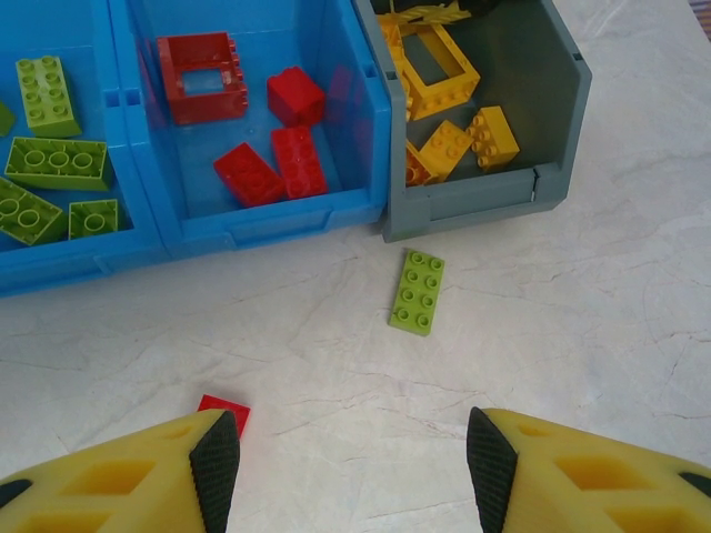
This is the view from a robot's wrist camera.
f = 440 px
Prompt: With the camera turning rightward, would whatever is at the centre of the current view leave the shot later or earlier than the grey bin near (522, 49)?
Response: earlier

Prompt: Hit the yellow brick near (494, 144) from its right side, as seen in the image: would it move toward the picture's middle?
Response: yes

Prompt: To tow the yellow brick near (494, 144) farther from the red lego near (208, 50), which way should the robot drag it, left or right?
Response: right

